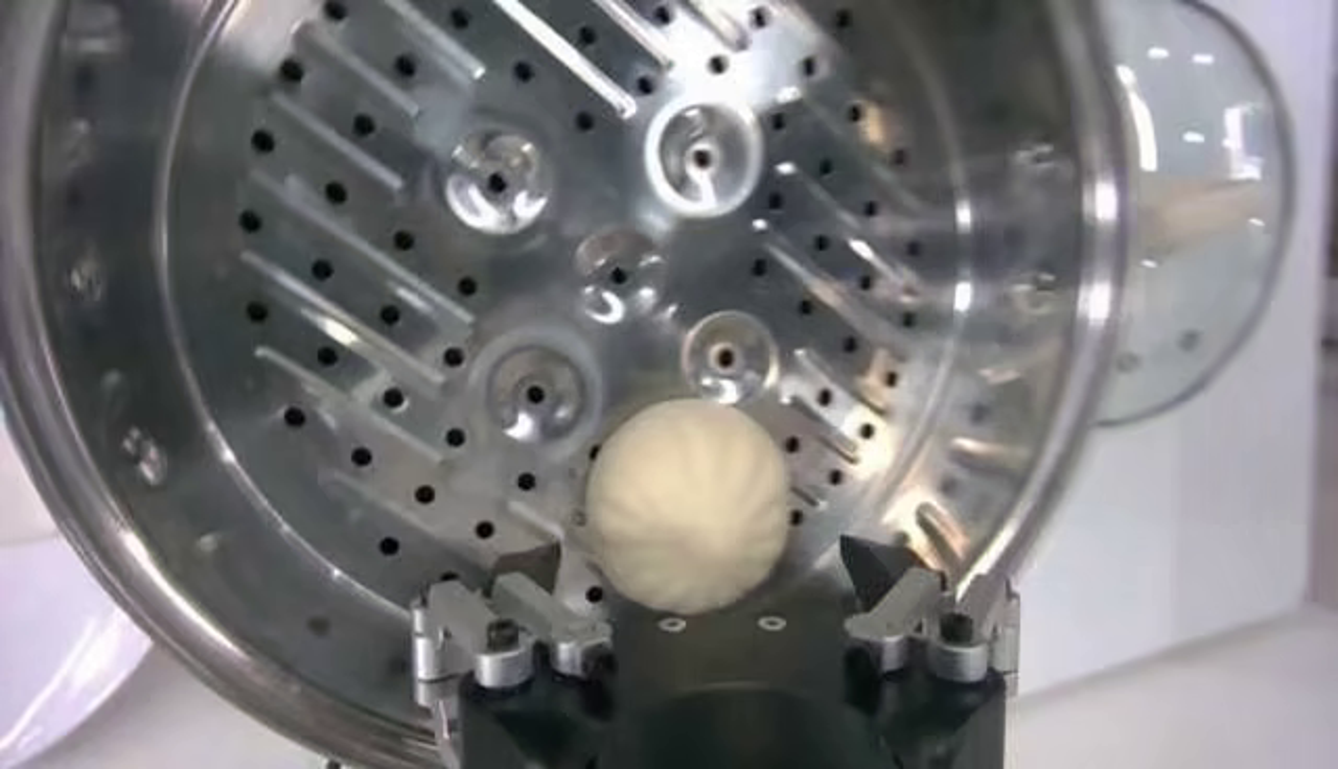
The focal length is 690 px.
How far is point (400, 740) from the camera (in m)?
0.179
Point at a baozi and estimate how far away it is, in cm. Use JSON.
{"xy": [684, 508], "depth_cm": 22.0}
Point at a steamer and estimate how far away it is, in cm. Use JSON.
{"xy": [377, 251], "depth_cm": 22.4}
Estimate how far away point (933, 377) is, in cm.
27.4
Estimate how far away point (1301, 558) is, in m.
0.564
